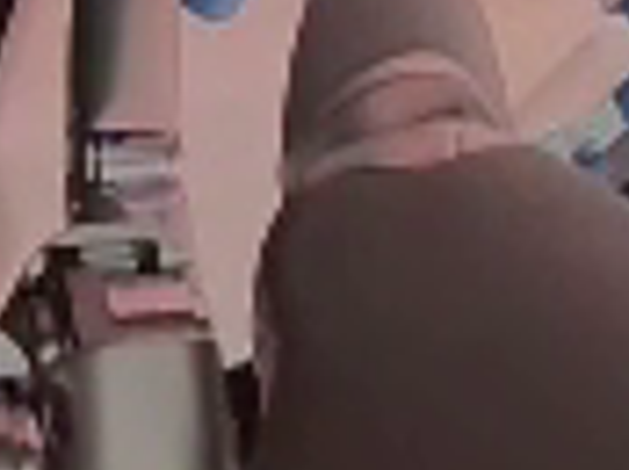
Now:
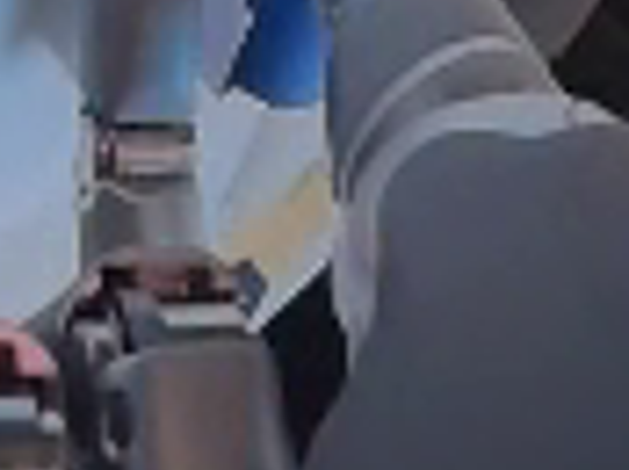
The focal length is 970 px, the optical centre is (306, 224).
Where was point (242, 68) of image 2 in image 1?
out of view
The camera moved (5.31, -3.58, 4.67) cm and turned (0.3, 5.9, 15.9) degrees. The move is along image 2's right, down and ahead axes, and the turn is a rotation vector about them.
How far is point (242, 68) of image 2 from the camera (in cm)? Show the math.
Same point in image 1: out of view, so can't triangulate
Depth by eye ≈ 18.2 cm
